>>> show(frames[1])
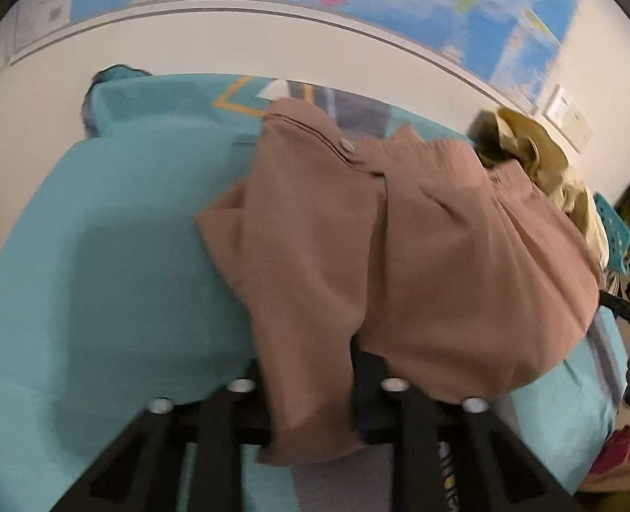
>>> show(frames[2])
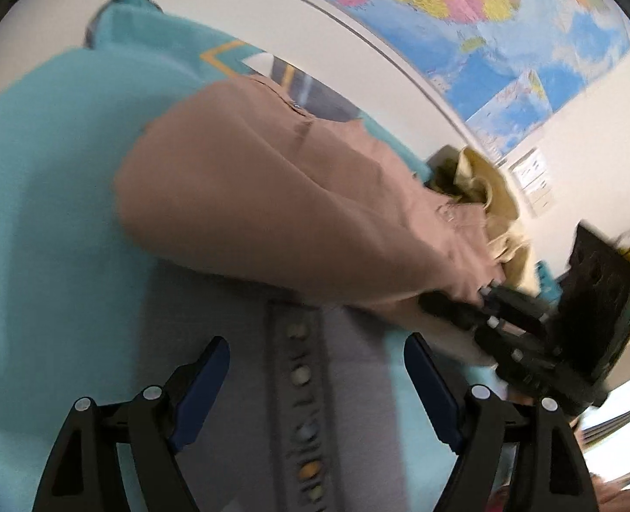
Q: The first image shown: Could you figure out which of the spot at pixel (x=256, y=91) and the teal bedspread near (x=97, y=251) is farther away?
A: the spot at pixel (x=256, y=91)
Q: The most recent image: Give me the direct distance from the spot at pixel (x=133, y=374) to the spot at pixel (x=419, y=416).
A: 16.4 cm
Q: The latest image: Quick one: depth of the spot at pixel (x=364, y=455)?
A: 11.1 cm
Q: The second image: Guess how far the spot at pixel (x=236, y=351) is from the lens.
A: 11.2 cm
